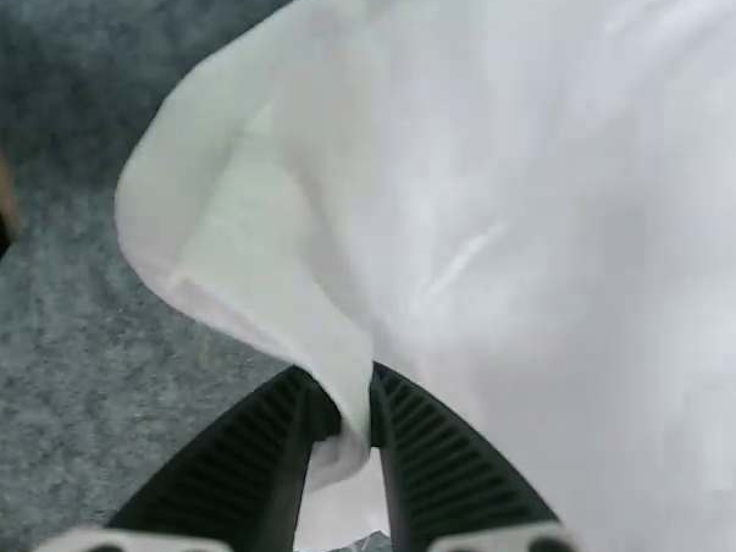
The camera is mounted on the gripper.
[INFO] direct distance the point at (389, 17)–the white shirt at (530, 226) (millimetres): 59
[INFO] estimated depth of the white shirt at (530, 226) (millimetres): 137
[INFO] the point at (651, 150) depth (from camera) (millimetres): 133
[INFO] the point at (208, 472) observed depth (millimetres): 90
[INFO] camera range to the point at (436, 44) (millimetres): 124
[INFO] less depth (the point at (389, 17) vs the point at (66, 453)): point at (389, 17)
